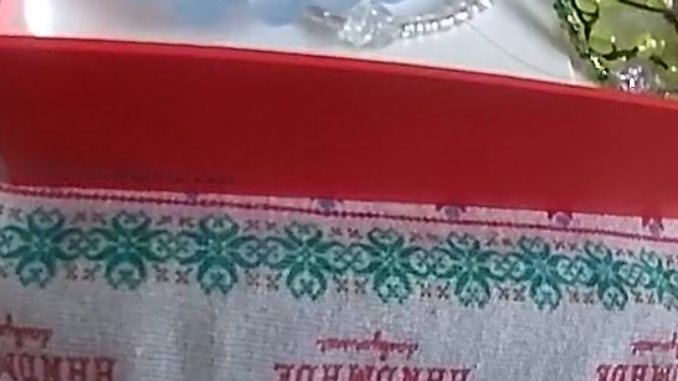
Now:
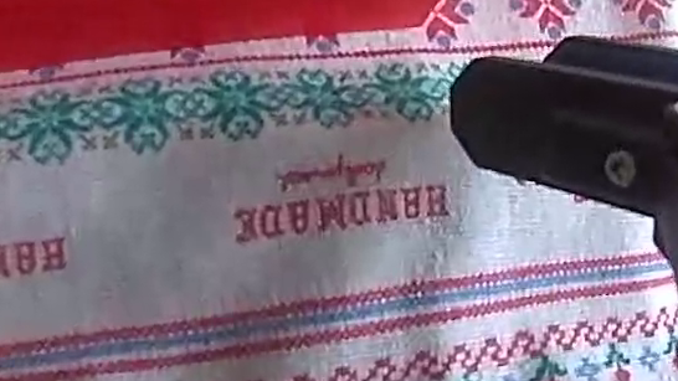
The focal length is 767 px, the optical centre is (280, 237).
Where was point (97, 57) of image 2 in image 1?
[493, 207]
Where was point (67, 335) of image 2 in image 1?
out of view
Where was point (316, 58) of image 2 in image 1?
[649, 240]
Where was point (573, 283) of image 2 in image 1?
out of view
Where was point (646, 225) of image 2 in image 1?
out of view
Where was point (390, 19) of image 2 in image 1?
out of view
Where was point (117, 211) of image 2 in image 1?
[513, 353]
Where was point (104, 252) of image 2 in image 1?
out of view
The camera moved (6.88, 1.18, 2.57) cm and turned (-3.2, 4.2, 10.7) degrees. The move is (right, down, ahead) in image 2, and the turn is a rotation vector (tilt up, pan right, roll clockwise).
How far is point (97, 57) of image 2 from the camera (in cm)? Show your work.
Match in image 1: (493, 207)
Lens distortion: too large to triangulate
Depth: about 14.1 cm
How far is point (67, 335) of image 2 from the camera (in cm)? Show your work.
Match in image 1: out of view, so can't triangulate
Depth: about 12.9 cm
